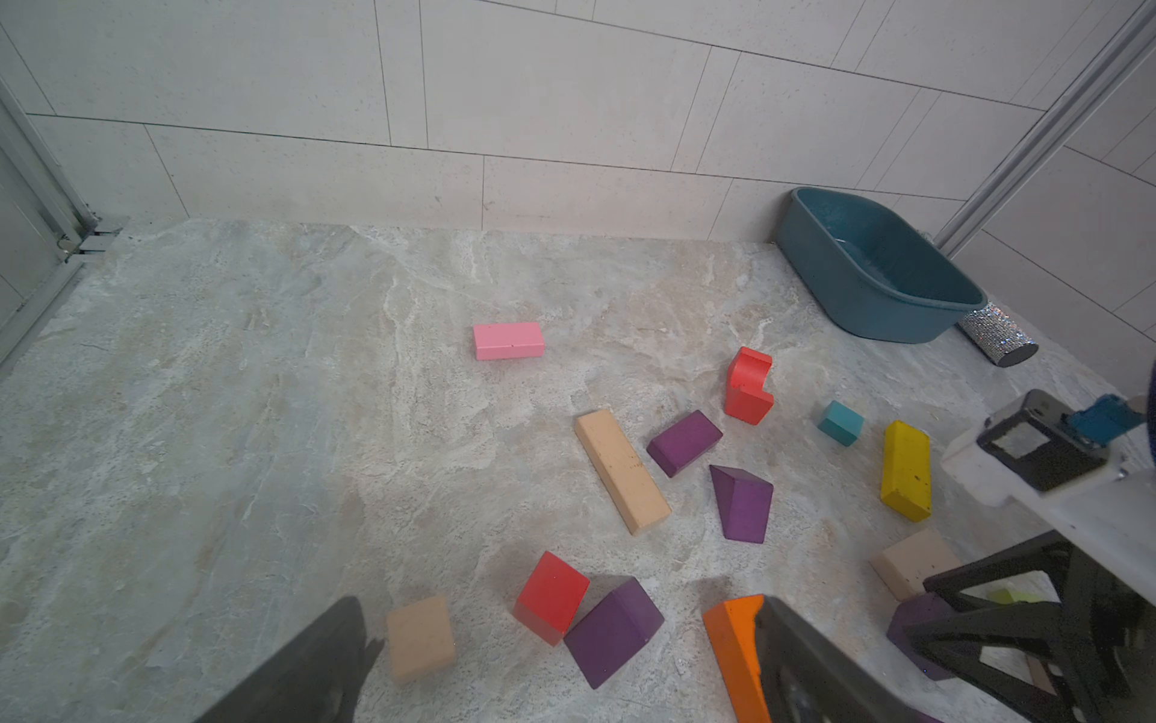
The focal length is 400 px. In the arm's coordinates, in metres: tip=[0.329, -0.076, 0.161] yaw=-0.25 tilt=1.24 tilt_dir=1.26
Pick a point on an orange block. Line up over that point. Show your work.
Orange block: at (728, 619)
Where the gripper would land: (515, 700)
Offset right in the picture ≈ 0.114 m
Offset up in the picture ≈ 0.033 m
Picture right, in the arm's axes = (cos(yaw), sin(yaw)) = (cos(-0.25), sin(-0.25)) = (0.969, -0.247)
Picture up, in the arm's axes = (-sin(yaw), cos(yaw)) = (0.247, 0.969)
Move = offset right × picture right + offset up × picture up = 0.114 × (0.969, -0.247) + 0.033 × (0.247, 0.969) = (0.119, 0.004) m
Target = tip + move = (0.329, -0.076) + (0.119, 0.004) = (0.448, -0.072) m
Distance to move = √(0.119² + 0.004²) = 0.119 m
Lined up before the move (within 0.02 m)? 0.119 ≥ 0.02, so no
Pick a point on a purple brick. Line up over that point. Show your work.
Purple brick: at (624, 621)
Where the gripper would land: (515, 700)
Offset right in the picture ≈ 0.052 m
Offset up in the picture ≈ 0.029 m
Picture right, in the arm's axes = (cos(yaw), sin(yaw)) = (cos(-0.25), sin(-0.25)) = (0.969, -0.247)
Picture up, in the arm's axes = (-sin(yaw), cos(yaw)) = (0.247, 0.969)
Move = offset right × picture right + offset up × picture up = 0.052 × (0.969, -0.247) + 0.029 × (0.247, 0.969) = (0.058, 0.015) m
Target = tip + move = (0.329, -0.076) + (0.058, 0.015) = (0.387, -0.061) m
Distance to move = √(0.058² + 0.015²) = 0.060 m
Lined up before the move (within 0.02 m)? 0.060 ≥ 0.02, so no
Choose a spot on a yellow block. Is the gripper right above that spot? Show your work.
Yellow block: at (905, 495)
Where the gripper would land: (515, 700)
Offset right in the picture ≈ 0.295 m
Offset up in the picture ≈ 0.123 m
Picture right, in the arm's axes = (cos(yaw), sin(yaw)) = (cos(-0.25), sin(-0.25)) = (0.969, -0.247)
Picture up, in the arm's axes = (-sin(yaw), cos(yaw)) = (0.247, 0.969)
Move = offset right × picture right + offset up × picture up = 0.295 × (0.969, -0.247) + 0.123 × (0.247, 0.969) = (0.316, 0.046) m
Target = tip + move = (0.329, -0.076) + (0.316, 0.046) = (0.645, -0.030) m
Distance to move = √(0.316² + 0.046²) = 0.319 m
Lined up (within 0.02 m)? 0.319 ≥ 0.02, so no
